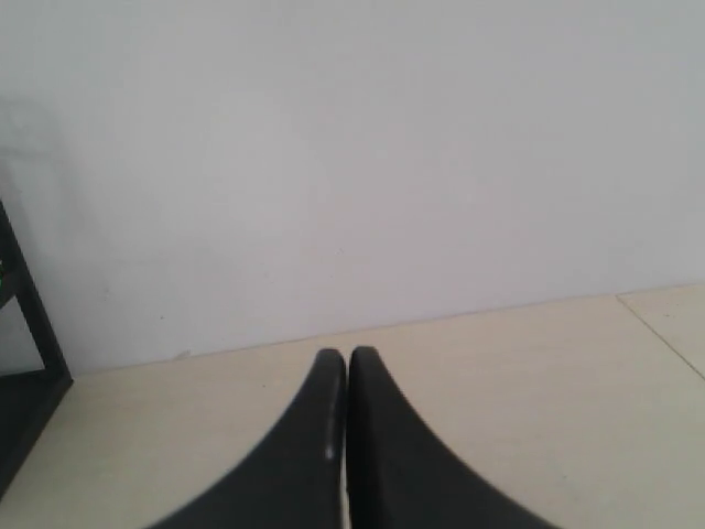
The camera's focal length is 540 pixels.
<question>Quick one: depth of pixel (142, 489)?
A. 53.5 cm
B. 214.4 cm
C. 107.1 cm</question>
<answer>A.</answer>
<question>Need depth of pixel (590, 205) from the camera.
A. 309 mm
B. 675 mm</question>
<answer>B.</answer>
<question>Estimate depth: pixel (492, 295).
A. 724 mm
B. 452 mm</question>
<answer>A.</answer>
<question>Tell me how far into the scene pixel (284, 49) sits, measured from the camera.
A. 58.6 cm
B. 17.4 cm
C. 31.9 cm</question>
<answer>A.</answer>
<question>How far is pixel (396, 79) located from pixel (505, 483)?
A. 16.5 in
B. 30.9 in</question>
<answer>A.</answer>
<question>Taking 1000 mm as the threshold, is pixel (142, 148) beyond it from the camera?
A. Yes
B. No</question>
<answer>B.</answer>
